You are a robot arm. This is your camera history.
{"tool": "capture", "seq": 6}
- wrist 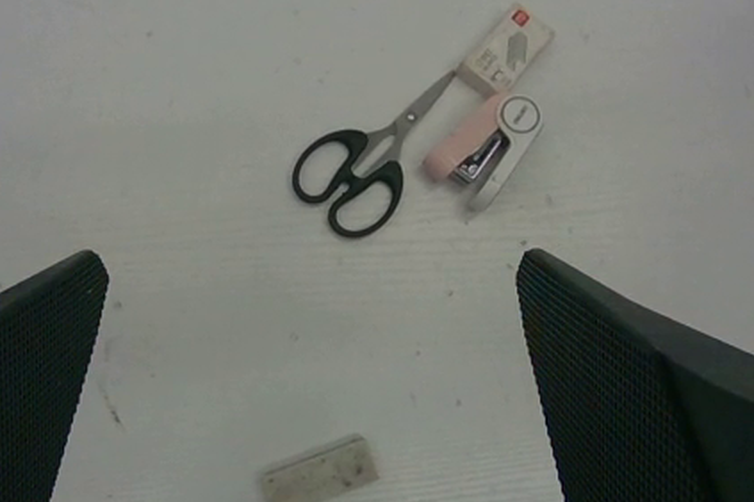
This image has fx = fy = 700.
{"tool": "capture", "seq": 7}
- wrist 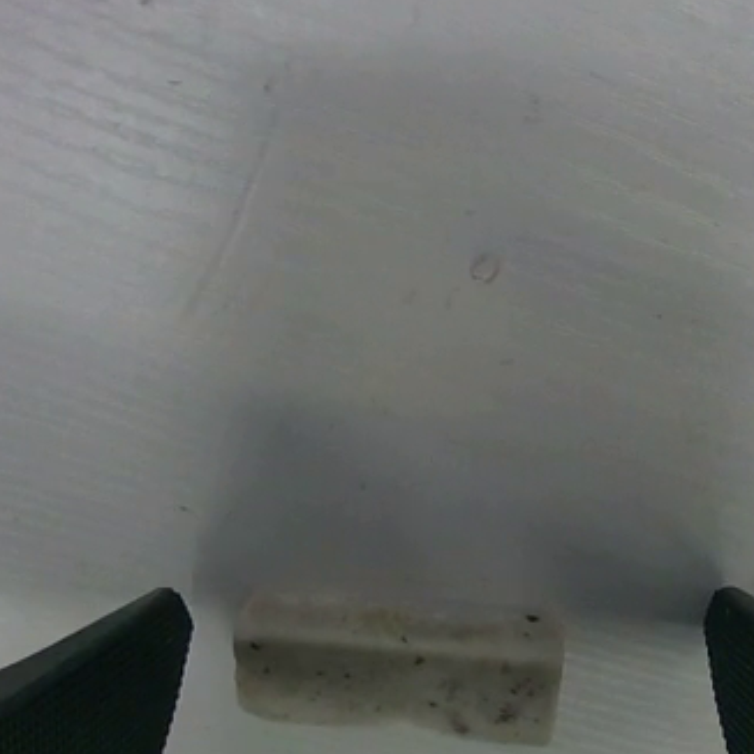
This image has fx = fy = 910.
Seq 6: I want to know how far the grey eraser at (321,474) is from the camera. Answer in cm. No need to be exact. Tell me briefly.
Along the camera's viewing axis, the grey eraser at (321,474) is 34 cm out.
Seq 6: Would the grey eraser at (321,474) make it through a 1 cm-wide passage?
no
